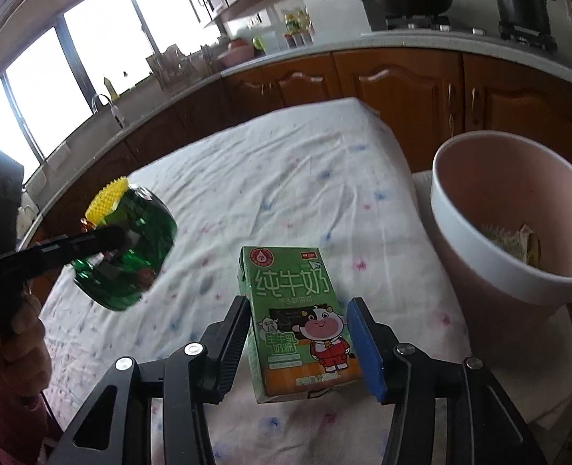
Which is the more faraway one, the spot at pixel (303, 109) or the spot at pixel (272, 344)?
the spot at pixel (303, 109)
What's the distance to the spot at pixel (334, 320) from the camera position (m)?
0.112 m
Estimate the distance from the camera to the spot at pixel (298, 162). Report lengths in m.
0.299 m
Depth estimate for the spot at pixel (171, 263), please. Report lengths in m.
0.247 m
Is the spot at pixel (429, 110) less than 1 m away from where the picture was taken? Return a boolean.
true
what is distance of the spot at pixel (118, 99) to the camera
Report lengths in m.
1.292 m
Roughly how far is the spot at pixel (303, 109) from the spot at pixel (118, 99) in the actual scene (m)?
1.697 m
